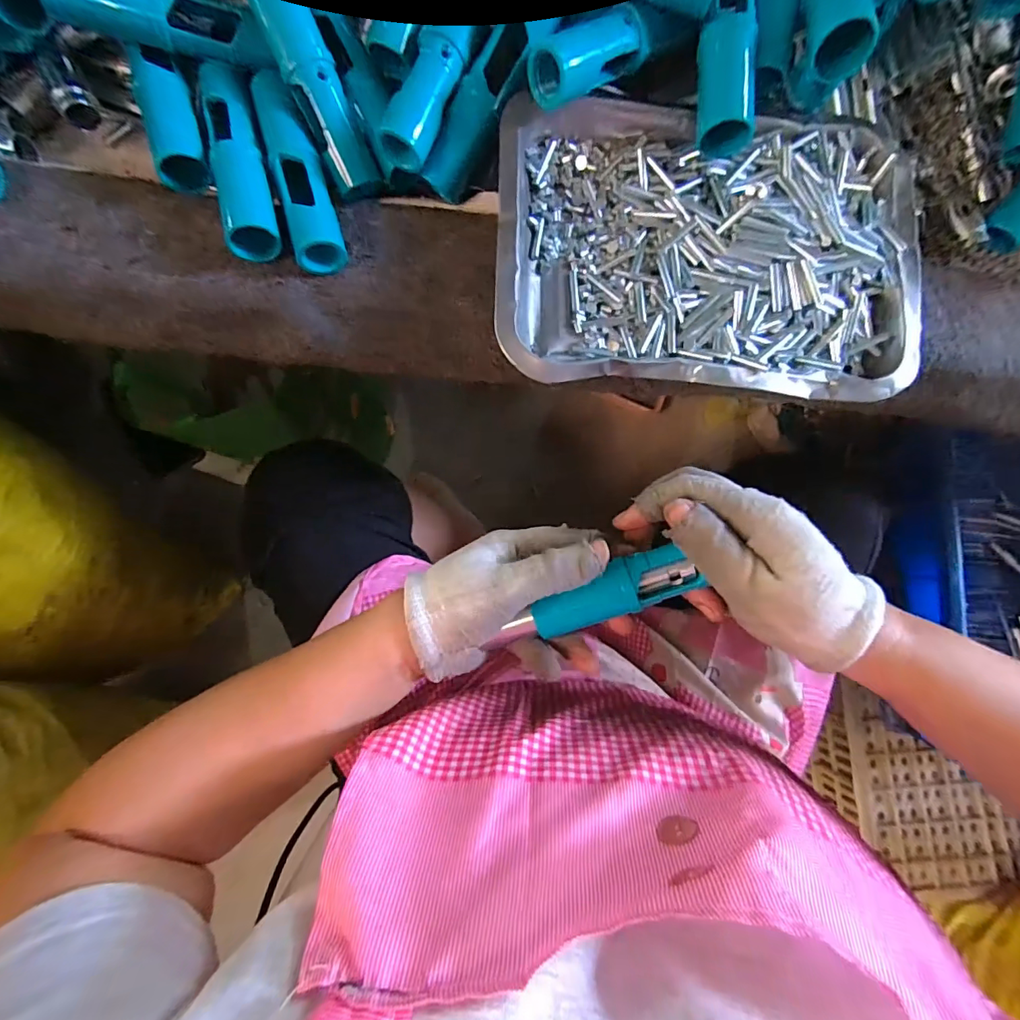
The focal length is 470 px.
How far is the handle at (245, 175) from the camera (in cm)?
28.9
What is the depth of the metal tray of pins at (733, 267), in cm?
29.3
